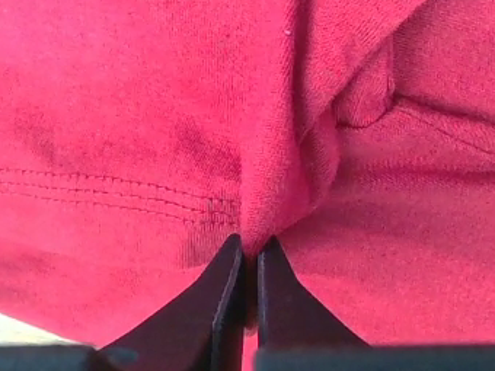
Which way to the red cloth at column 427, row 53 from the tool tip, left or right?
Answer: right
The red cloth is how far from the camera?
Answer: 131 millimetres
